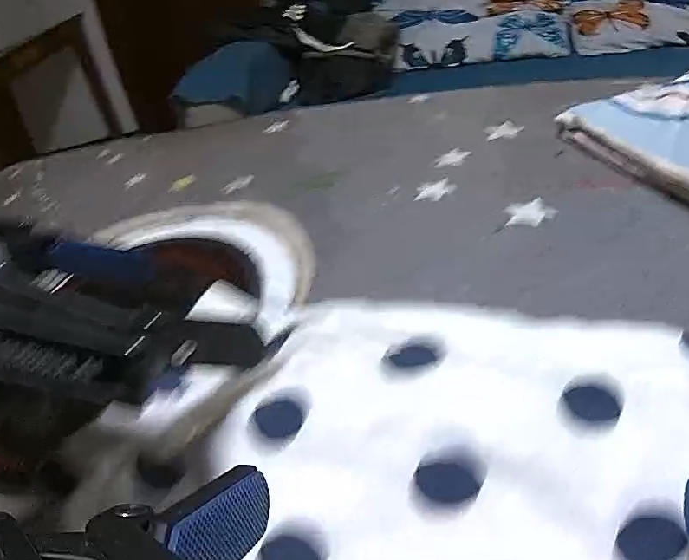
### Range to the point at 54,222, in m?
0.62 metres.

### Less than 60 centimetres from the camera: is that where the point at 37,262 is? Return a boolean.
true

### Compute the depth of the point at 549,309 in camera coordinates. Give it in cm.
The camera is 30 centimetres from the point at 549,309.

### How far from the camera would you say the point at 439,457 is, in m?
0.20 metres or so.

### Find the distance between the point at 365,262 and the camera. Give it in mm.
About 383 millimetres from the camera.

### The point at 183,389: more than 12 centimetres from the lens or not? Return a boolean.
true

